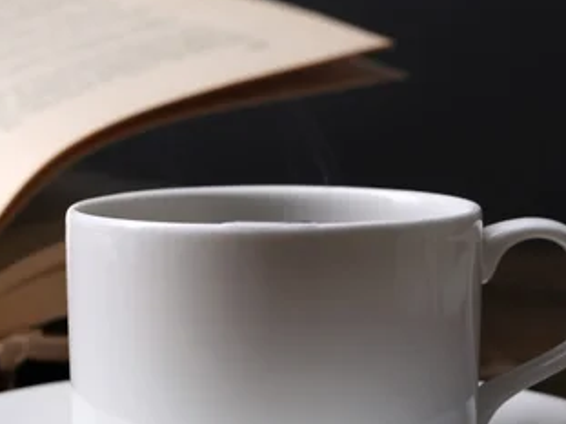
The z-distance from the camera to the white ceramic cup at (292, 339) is four hundred seventy-five millimetres.
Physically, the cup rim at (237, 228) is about eighty-seven millimetres in length.
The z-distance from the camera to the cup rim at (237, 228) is four hundred seventy-six millimetres.
